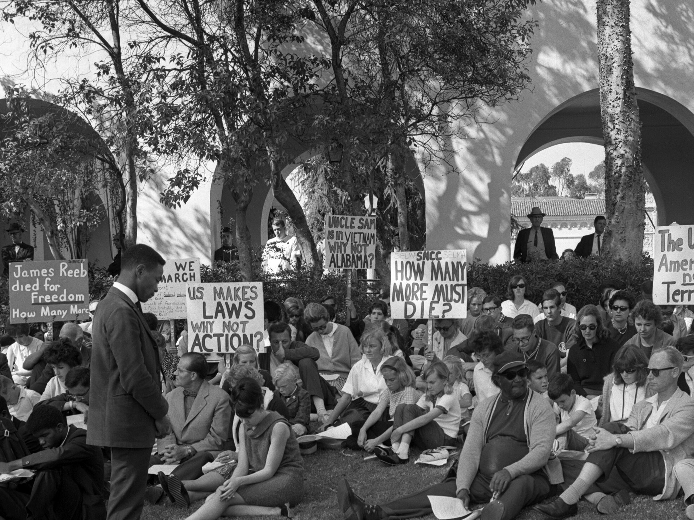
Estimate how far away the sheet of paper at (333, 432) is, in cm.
1057.8
